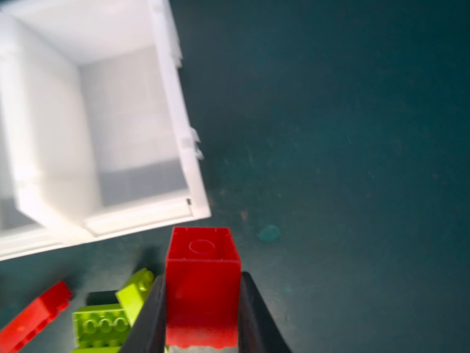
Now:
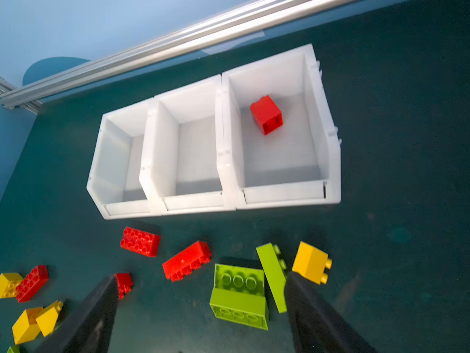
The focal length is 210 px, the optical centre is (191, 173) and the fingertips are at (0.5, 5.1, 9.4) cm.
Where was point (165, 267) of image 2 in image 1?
out of view
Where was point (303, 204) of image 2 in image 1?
[169, 224]
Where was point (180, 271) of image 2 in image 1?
[22, 340]
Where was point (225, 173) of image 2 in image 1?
[40, 212]
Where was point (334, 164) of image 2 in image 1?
[194, 182]
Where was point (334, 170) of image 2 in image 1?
[195, 187]
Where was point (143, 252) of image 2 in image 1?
out of view
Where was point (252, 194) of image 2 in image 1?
[99, 225]
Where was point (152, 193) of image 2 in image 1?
out of view
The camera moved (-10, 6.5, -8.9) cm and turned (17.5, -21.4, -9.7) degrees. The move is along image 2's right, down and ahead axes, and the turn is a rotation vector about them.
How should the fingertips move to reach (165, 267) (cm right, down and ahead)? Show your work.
Same point in image 1: out of view, so can't triangulate
Depth ~ 30.0 cm
Right of the camera ~ -3.6 cm
Down from the camera ~ 12.5 cm
Offset = (right, down, depth) - fingertips = (-3.6, 12.5, 30.0) - (0.5, 5.1, 9.4) = (-4.1, 7.4, 20.6) cm
Would closing now pinch that exact spot? no
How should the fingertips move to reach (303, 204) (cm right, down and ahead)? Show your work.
Same point in image 1: (169, 224)
Lens distortion: small
Without the rotation = (169, 224) rotated by (-17.5, 21.4, 9.7) degrees = (236, 305)
Disparity in y = 305 - 204 = 101 px
Pixels from centre = 305 - 173 = 132 px
Depth = (focal length * move down - pixels from centre * move ahead) / disparity = (210 * 6.5 - 132 * (-8.9)) / 101 = (1365 - (-1174.8)) / 101 = 2539.8 / 101 = 25.1 cm
Right of the camera ~ 13.5 cm
Down from the camera ~ 3.5 cm
Offset = (right, down, depth) - fingertips = (13.5, 3.5, 25.1) - (0.5, 5.1, 9.4) = (13.0, -1.6, 15.7) cm
Would closing now pinch that exact spot? no
